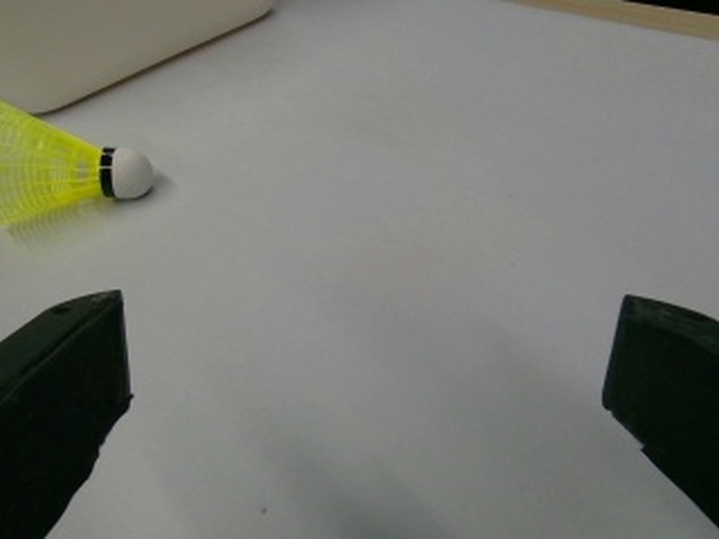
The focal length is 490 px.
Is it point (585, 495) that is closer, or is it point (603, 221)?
point (585, 495)

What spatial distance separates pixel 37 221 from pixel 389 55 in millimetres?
252

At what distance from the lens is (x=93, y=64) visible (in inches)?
12.93

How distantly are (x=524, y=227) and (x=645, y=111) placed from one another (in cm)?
11.6

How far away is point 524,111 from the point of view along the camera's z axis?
0.919 ft

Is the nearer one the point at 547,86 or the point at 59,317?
the point at 59,317

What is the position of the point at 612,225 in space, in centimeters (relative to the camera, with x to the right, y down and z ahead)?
(10.5, -1.8, 21.3)

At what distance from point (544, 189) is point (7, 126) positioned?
0.257 metres

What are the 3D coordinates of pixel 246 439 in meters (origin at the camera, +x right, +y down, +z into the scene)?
(-0.038, 0.057, 0.160)

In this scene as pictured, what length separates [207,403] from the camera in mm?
171

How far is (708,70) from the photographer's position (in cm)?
29.2

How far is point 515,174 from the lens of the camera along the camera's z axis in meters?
0.242

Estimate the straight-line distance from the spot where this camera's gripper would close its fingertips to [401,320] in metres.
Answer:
0.079

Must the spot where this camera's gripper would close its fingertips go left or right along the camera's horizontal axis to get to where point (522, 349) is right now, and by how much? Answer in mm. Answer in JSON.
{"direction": "right", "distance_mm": 58}

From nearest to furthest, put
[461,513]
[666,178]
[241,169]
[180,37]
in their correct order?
[461,513], [666,178], [241,169], [180,37]

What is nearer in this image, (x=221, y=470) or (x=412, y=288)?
(x=221, y=470)

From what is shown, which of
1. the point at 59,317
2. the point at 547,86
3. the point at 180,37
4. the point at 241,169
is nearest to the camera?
the point at 59,317

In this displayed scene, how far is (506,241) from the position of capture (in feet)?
0.696

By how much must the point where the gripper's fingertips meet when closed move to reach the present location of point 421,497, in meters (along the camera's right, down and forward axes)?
(0.019, 0.060, 0.032)

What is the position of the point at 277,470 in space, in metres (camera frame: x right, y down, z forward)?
(-0.026, 0.064, 0.153)

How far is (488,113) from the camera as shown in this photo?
28.3cm

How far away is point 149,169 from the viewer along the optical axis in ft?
0.827

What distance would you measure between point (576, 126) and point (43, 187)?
0.275 meters

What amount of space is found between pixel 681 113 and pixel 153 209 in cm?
27.8

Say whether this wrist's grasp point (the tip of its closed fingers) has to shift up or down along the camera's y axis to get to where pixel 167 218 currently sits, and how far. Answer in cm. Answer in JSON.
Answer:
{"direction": "up", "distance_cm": 3.3}

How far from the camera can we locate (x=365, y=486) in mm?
148
